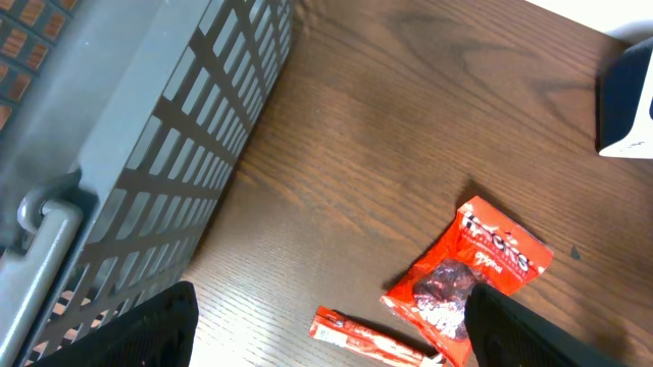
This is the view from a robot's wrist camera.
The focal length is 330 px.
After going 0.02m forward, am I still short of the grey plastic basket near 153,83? yes
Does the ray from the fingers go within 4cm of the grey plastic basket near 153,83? no
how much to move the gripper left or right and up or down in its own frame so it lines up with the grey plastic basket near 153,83 6.3cm left / 5.2cm up
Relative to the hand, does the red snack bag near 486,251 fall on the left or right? right
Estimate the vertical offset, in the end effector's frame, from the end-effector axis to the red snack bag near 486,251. 14.5cm down
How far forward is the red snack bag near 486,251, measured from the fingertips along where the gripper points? roughly 21.1cm
